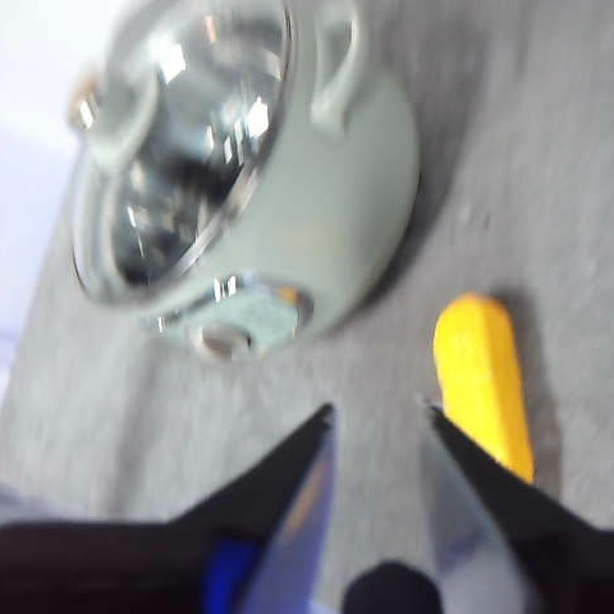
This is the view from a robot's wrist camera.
How far must the fingertips go to be at the pot near (259,179)?
=> 20.7 cm
How far does the corn near (482,379) sit to either side of the jaws?
=> 5.2 cm to the right
How far is the corn near (482,379) in front of your fingers, counting only the gripper's forward direction?
=> 15.1 cm
